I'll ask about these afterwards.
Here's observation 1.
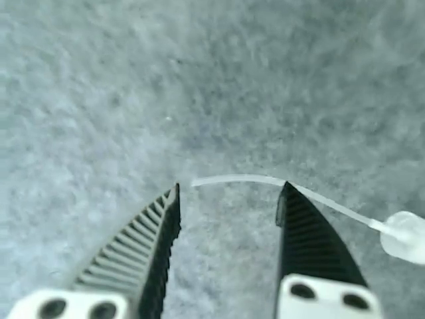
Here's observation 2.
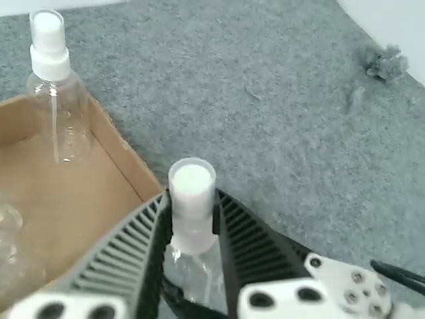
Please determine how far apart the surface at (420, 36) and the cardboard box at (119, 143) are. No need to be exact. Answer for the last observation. 521 millimetres
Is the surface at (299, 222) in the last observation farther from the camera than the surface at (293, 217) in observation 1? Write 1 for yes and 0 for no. 1
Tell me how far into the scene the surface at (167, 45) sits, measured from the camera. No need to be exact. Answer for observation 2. 418 millimetres
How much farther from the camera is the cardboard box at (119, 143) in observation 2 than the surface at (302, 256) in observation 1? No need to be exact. 207 millimetres
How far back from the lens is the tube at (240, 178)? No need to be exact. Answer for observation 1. 142 millimetres
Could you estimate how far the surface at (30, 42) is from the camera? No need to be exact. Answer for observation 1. 118 millimetres
